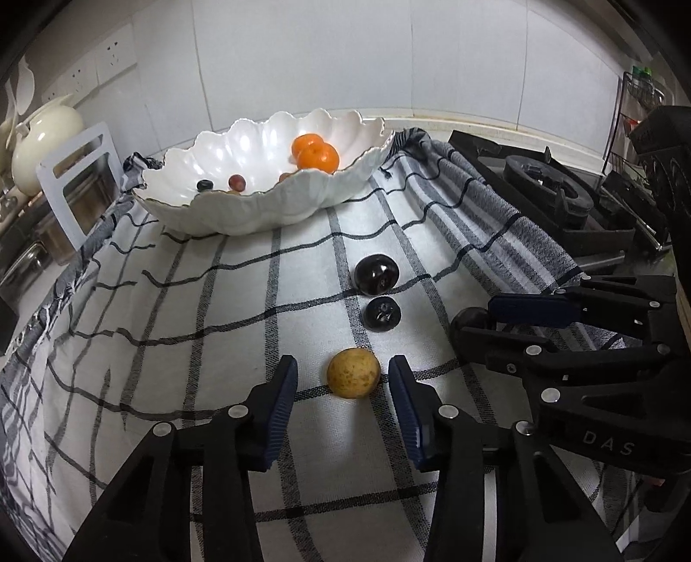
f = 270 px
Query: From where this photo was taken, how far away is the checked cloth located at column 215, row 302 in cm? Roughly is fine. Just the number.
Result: 18
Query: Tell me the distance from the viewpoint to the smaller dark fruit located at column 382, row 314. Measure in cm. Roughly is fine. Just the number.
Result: 15
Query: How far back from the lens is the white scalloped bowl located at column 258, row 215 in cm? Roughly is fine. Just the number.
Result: 18
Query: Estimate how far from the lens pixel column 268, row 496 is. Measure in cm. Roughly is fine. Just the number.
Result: 10
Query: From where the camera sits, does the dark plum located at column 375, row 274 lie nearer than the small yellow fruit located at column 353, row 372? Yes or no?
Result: No
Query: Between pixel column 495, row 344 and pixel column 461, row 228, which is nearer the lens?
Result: pixel column 495, row 344
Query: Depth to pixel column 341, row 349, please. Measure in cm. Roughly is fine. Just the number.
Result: 15
